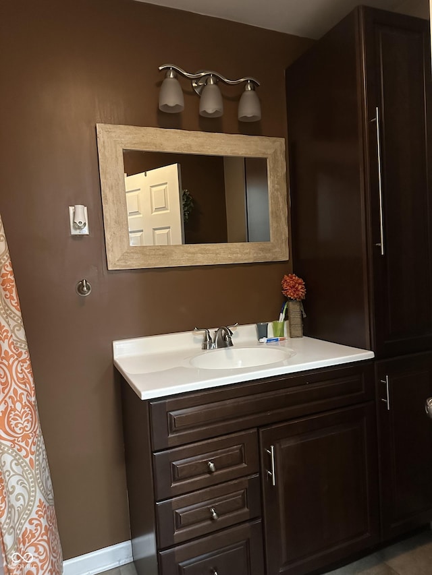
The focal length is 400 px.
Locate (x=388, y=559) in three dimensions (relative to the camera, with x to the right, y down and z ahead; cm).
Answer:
(74, 118, 172)

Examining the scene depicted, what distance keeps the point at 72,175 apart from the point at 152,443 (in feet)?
3.69

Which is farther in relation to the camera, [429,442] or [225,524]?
[429,442]

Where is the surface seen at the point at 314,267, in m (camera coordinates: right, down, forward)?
(0.48, -0.10, 1.96)

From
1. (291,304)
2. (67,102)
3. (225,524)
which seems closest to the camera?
(225,524)

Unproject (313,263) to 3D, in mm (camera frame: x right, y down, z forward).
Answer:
(480, -116, 1958)

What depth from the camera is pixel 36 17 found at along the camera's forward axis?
5.25 ft

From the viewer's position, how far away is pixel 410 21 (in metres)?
1.64

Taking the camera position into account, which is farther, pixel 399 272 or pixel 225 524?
pixel 399 272

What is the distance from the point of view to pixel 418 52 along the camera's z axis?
1.67m

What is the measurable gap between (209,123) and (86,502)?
1813mm

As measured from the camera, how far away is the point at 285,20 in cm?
196

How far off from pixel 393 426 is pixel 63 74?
202cm

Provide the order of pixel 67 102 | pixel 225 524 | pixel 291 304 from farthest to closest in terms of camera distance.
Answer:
pixel 291 304 > pixel 67 102 > pixel 225 524

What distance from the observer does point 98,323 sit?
174cm

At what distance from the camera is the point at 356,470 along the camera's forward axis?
63.4 inches

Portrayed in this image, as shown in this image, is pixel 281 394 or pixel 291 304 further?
pixel 291 304

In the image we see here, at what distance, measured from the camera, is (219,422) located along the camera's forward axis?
1359mm

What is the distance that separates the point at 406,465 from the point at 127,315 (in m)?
1.37

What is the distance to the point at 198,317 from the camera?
6.29 ft

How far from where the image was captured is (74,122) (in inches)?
65.8

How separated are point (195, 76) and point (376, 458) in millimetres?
1831

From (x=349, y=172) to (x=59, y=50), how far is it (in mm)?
1304
